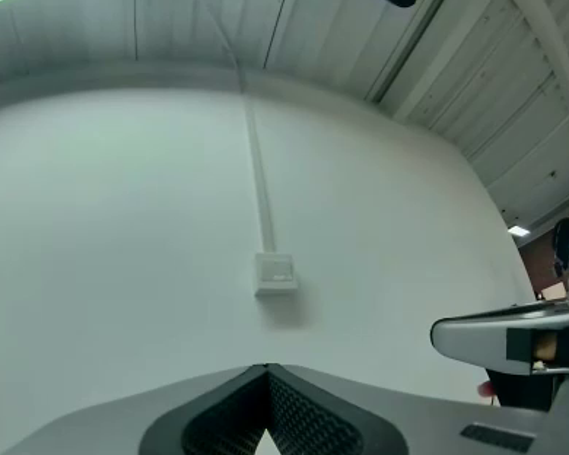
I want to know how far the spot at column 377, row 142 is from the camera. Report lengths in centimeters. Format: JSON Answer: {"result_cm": 105.1}
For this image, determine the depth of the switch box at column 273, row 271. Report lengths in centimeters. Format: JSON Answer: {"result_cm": 45.1}
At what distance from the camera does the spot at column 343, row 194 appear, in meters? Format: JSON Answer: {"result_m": 0.731}
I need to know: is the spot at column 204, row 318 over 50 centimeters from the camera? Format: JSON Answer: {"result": false}
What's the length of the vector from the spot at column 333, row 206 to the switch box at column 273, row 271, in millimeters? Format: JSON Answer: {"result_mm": 332}
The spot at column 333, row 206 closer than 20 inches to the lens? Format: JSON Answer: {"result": false}
